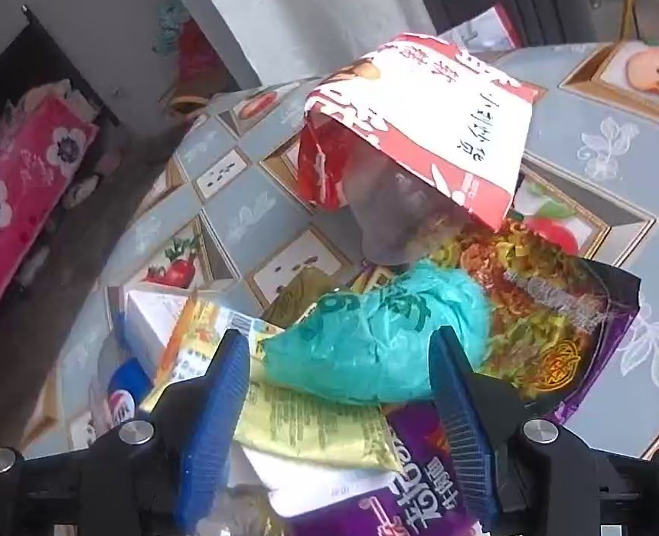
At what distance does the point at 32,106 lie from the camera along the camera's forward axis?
6.495ft

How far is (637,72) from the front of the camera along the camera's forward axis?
23.6cm

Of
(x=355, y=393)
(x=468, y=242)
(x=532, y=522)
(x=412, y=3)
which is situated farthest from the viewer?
(x=412, y=3)

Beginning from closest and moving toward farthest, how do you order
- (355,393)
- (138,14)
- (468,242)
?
(355,393), (468,242), (138,14)

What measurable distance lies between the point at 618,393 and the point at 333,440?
103 mm

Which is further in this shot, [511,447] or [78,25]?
[78,25]

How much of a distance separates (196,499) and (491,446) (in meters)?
0.051

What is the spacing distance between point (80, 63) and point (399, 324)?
2.378 m

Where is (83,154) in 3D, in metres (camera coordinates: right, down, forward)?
(-1.263, -0.559, 2.113)

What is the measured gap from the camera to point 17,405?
1.310 metres

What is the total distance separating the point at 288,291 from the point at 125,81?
213.8 centimetres

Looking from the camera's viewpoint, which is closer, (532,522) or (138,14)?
(532,522)

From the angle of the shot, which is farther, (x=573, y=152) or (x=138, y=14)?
(x=138, y=14)

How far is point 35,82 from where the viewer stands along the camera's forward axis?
1994 mm

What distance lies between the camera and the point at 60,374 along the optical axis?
1.079 feet

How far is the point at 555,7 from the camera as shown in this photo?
2.581ft

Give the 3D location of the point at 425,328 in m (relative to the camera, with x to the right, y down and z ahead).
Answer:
(0.031, 0.020, 0.151)

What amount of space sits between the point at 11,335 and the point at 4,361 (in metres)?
0.144

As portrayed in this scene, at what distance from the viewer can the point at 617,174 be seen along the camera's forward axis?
20.0 centimetres

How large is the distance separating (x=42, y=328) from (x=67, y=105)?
1.161 metres

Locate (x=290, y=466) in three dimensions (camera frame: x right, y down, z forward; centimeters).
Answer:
(-1.3, 6.6, 14.5)

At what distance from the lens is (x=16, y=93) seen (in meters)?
2.065

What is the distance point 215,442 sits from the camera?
3.46 inches
